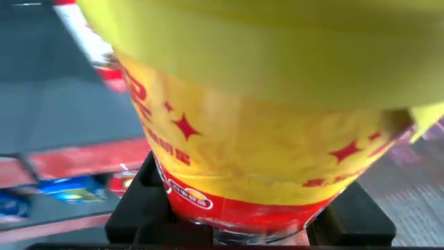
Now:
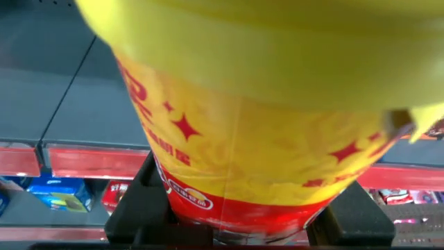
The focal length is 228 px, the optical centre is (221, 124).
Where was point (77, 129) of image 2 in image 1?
[57, 134]
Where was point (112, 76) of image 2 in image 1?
[81, 73]
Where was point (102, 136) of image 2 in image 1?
[82, 137]
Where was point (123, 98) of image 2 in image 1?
[96, 94]
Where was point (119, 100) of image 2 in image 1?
[93, 97]
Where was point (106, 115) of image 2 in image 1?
[82, 115]
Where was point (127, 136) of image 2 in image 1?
[106, 132]
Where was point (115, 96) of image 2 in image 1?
[88, 94]
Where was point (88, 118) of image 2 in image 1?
[66, 121]
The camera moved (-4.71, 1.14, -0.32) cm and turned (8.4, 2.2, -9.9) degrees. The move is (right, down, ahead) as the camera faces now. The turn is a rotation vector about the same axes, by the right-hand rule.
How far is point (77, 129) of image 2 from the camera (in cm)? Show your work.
Same point in image 1: (57, 134)
Lens distortion: small
With the camera's turn undone = (57, 134) rotated by (-8.4, -2.2, 9.9) degrees = (40, 138)
Shift in x = 40 - 77 = -37 px
Pixels from centre = 40 - 221 = -181 px
Depth = (focal length · move right - pixels from centre · move ahead) / shift = (228 · (-4.71) - (-181) · (-0.32)) / (-37) = (-1073.88 - 57.92) / (-37) = -1131.8 / (-37) = 30.6 cm
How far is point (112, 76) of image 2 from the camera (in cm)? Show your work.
Same point in image 1: (81, 73)
Lens distortion: small
With the camera's turn undone = (81, 73) rotated by (-8.4, -2.2, 9.9) degrees = (81, 83)
Shift in x = 81 - 112 = -31 px
Pixels from centre = 81 - 221 = -140 px
Depth = (focal length · move right - pixels from centre · move ahead) / shift = (228 · (-4.71) - (-140) · (-0.32)) / (-31) = (-1073.88 - 44.8) / (-31) = -1118.68 / (-31) = 36.1 cm
